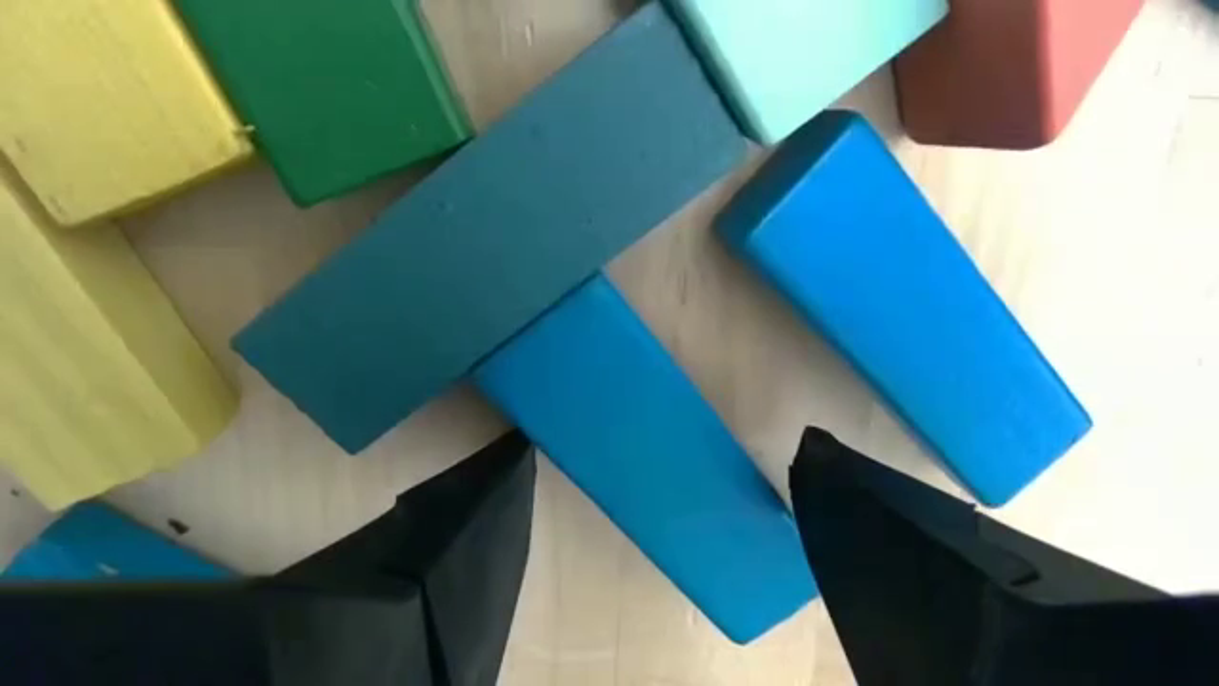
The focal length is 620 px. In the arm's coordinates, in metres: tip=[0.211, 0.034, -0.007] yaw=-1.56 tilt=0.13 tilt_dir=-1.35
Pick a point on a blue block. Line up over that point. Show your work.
Blue block: at (639, 458)
Spot straight below the gripper: (672, 451)
Error right in the image ≈ -0.007 m
Error up in the image ≈ 0.004 m
Image right, in the arm's axes = (cos(yaw), sin(yaw)) = (cos(-1.56), sin(-1.56)) = (0.011, -1.000)
Image up, in the arm's axes = (-sin(yaw), cos(yaw)) = (1.000, 0.011)
Move = error right * image right + error up * image up = -0.007 * (0.011, -1.000) + 0.004 * (1.000, 0.011) = (0.004, 0.007) m
Goal = tip + move = (0.211, 0.034) + (0.004, 0.007) = (0.215, 0.041) m
Distance to move = sqrt(0.004^2 + 0.007^2) = 0.008 m
Lined up to begin with (within 0.02 m)? 0.008 < 0.02, so yes
